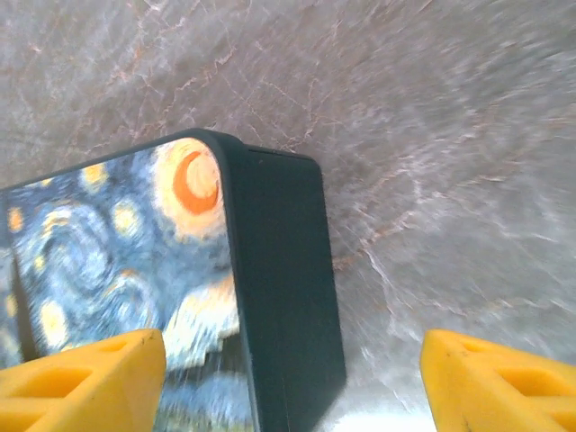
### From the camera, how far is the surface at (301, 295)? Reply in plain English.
The surface at (301, 295) appears at a camera distance of 13.9 cm.

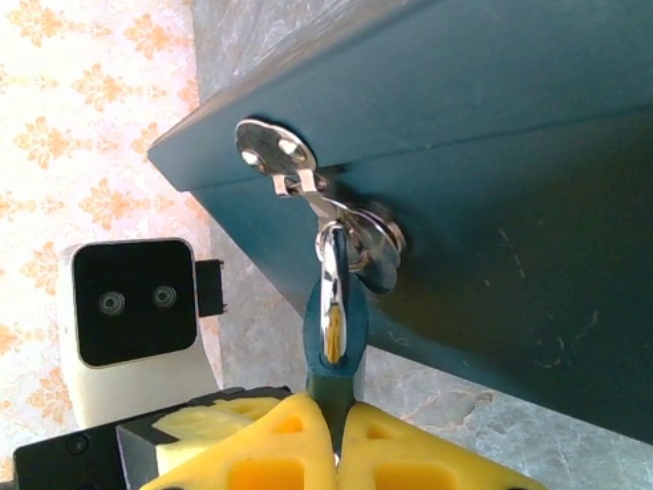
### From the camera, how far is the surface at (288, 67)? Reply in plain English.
The surface at (288, 67) appears at a camera distance of 6.9 cm.

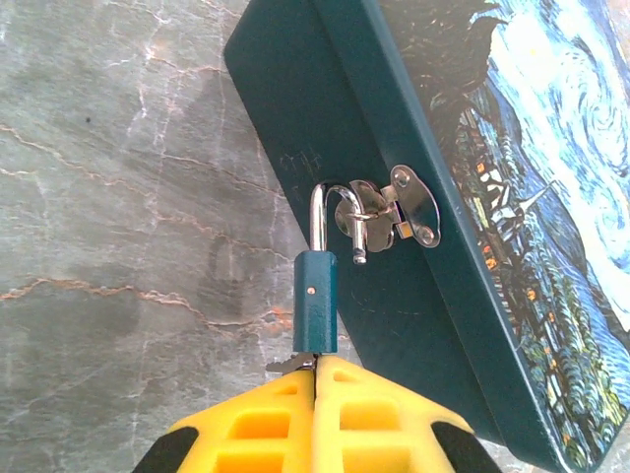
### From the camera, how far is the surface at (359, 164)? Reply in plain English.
The surface at (359, 164) appears at a camera distance of 11.3 cm.

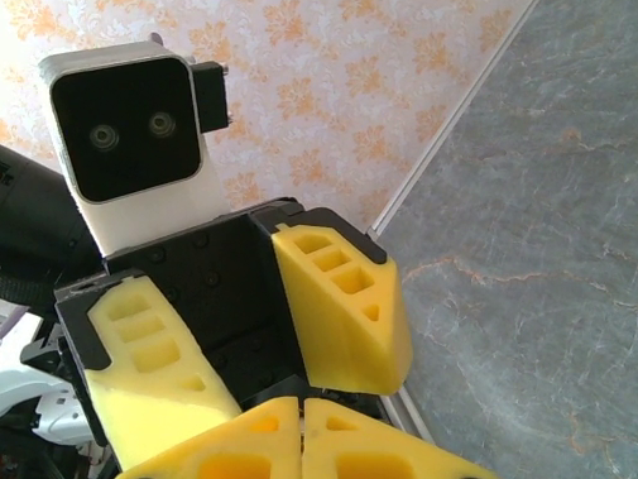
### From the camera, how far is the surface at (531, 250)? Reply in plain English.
The surface at (531, 250) appears at a camera distance of 42.1 cm.

